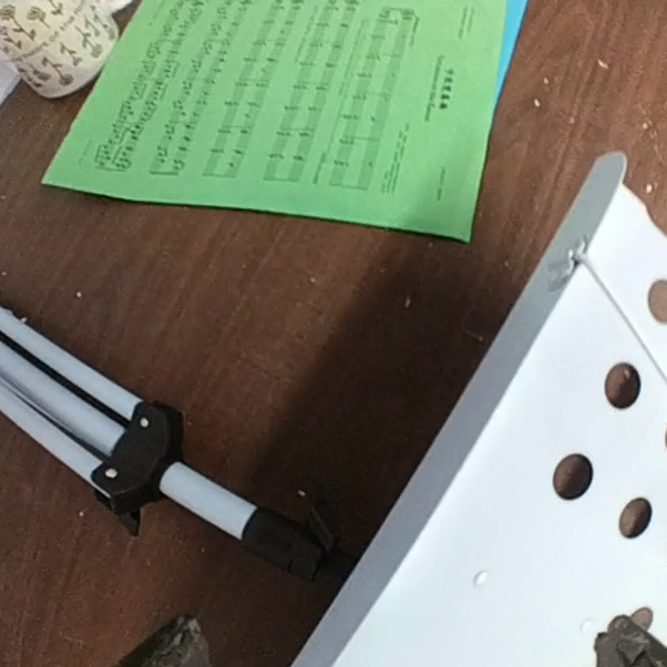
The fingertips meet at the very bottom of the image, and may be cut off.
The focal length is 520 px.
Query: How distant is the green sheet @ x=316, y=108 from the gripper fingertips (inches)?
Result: 12.4 in, roughly.
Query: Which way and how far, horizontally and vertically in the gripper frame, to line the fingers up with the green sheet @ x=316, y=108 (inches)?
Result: Shift 2.2 in left and 4.9 in up.
